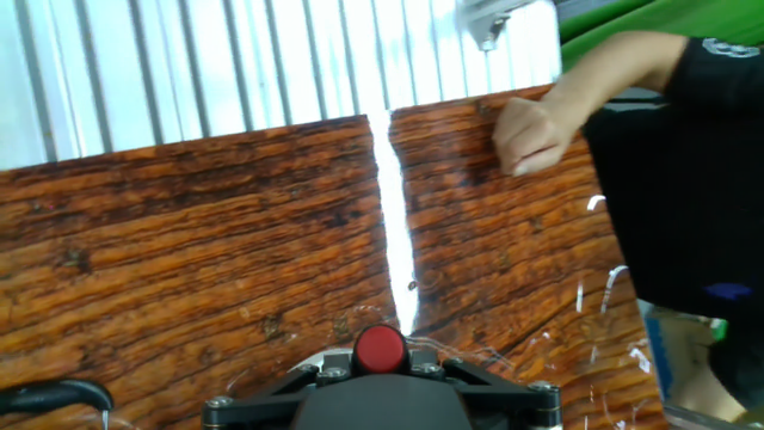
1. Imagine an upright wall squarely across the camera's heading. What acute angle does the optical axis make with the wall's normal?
~56 degrees
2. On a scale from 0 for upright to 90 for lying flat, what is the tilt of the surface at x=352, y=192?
~90 degrees
